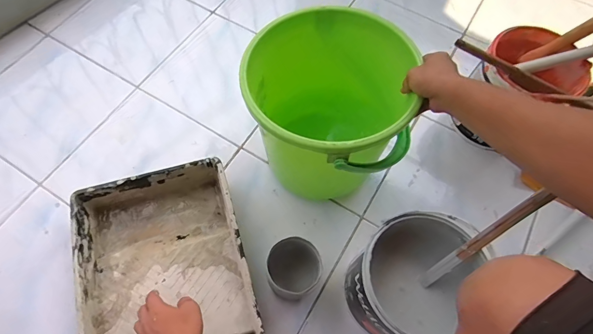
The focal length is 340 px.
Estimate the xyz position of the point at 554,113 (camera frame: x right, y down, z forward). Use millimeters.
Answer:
(245, -50, 346)

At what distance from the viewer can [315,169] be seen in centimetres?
72.2

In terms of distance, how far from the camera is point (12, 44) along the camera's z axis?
3.036 ft

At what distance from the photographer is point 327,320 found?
2.010 ft

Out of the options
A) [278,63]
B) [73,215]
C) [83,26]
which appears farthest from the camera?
[83,26]

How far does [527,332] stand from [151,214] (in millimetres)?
613

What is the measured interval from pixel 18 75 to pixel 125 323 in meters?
1.01

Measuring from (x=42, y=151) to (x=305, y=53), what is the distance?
3.495 ft

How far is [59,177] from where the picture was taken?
2.300 feet

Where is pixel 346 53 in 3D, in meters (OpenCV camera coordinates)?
(0.089, -0.205, 0.643)

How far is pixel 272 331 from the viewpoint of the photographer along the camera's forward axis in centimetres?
59.0

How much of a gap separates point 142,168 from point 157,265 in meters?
0.24

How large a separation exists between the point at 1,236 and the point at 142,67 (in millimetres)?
920

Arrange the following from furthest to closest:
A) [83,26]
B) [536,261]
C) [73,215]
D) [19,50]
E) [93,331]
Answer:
[83,26] → [19,50] → [73,215] → [93,331] → [536,261]

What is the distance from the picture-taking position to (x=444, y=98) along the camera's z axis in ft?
1.52

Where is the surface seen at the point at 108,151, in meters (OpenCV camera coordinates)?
(-0.422, -0.033, 0.747)

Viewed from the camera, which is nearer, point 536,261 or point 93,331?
point 536,261

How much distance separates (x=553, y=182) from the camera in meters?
0.34

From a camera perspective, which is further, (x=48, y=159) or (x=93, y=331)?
(x=48, y=159)

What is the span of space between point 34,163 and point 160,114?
2.350 ft

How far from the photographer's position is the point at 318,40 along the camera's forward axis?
0.65m

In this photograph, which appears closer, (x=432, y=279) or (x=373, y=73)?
(x=432, y=279)

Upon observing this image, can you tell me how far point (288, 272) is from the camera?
2.015 ft
